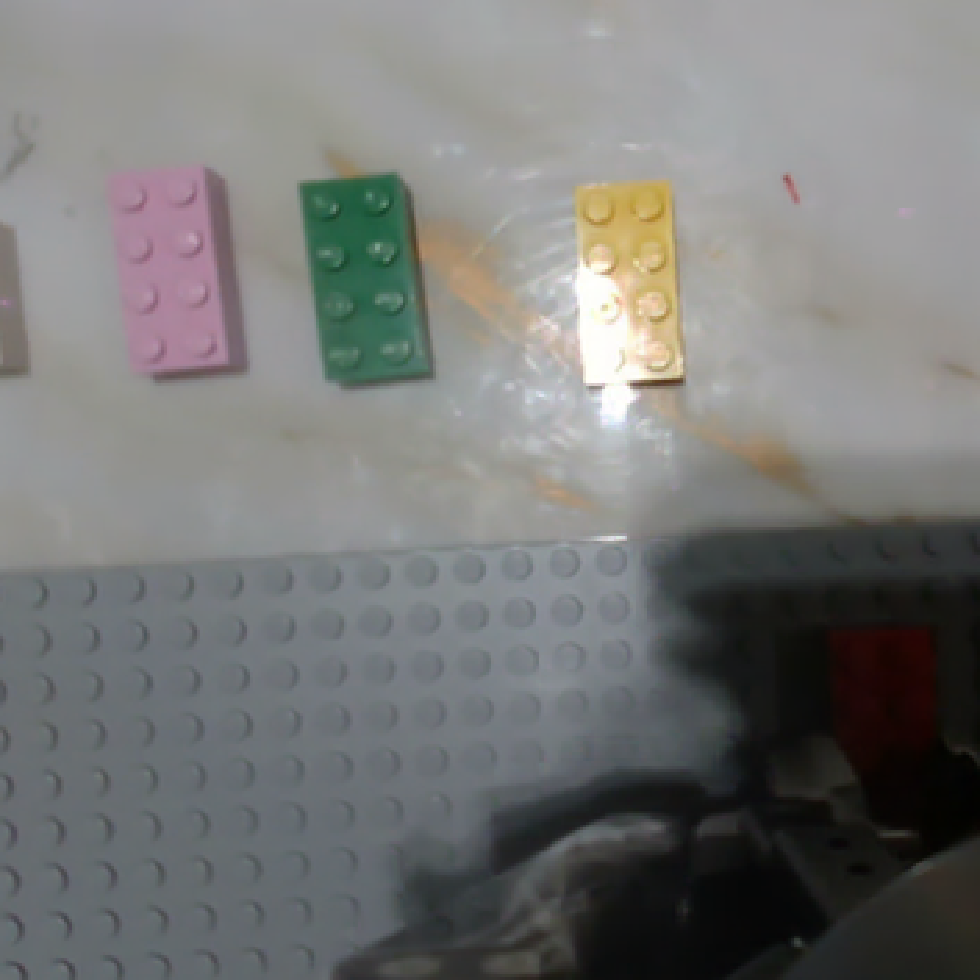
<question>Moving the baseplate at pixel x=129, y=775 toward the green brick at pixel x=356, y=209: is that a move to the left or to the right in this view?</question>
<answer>right</answer>
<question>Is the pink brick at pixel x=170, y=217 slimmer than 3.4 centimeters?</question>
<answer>Yes.</answer>
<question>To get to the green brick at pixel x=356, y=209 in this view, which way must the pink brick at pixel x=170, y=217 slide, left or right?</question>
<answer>right</answer>
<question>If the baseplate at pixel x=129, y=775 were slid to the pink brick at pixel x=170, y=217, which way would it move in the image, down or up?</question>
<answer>up</answer>
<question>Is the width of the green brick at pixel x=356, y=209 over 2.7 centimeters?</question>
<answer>No.</answer>
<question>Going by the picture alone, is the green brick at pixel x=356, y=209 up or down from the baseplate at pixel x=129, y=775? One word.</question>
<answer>up</answer>
